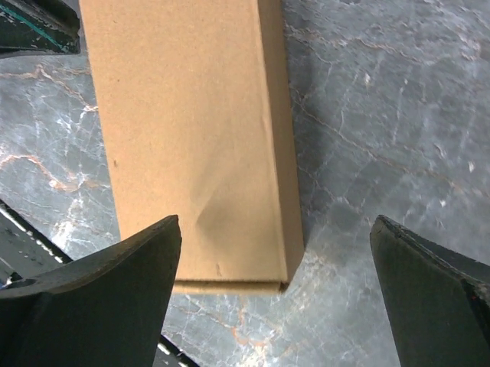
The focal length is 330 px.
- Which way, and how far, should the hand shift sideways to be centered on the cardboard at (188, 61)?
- left 40 millimeters
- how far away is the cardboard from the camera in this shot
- 152 millimeters
